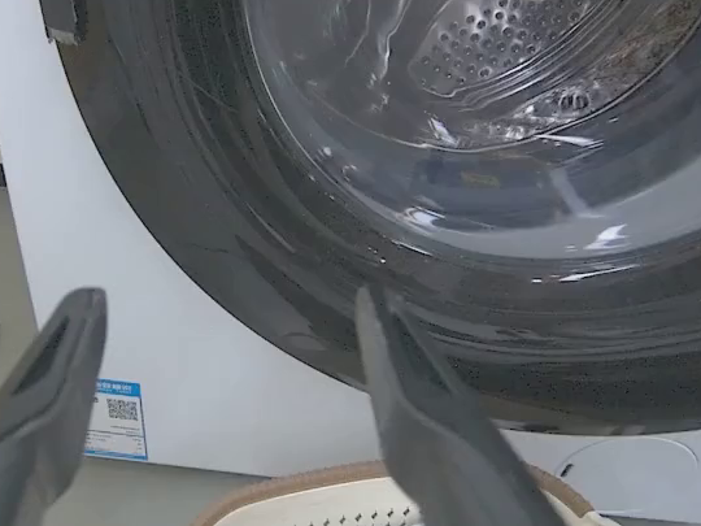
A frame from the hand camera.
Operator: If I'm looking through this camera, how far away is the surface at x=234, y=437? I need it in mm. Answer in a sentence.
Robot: From the lens, the surface at x=234, y=437 is about 549 mm away.
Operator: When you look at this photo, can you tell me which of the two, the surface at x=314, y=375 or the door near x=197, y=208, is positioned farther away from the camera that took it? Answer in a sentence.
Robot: Ranking the surface at x=314, y=375 and the door near x=197, y=208 by depth, the farther comes out as the surface at x=314, y=375.
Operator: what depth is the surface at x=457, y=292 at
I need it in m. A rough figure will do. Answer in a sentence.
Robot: Along the camera's viewing axis, the surface at x=457, y=292 is 0.43 m out.
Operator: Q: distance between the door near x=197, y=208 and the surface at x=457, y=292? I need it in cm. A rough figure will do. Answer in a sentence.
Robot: Going straight from the door near x=197, y=208 to the surface at x=457, y=292 covers 18 cm.
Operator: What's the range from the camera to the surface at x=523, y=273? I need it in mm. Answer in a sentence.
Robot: The surface at x=523, y=273 lies at roughly 434 mm from the camera.
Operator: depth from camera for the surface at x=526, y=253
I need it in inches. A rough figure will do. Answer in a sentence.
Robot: Along the camera's viewing axis, the surface at x=526, y=253 is 17 in out.
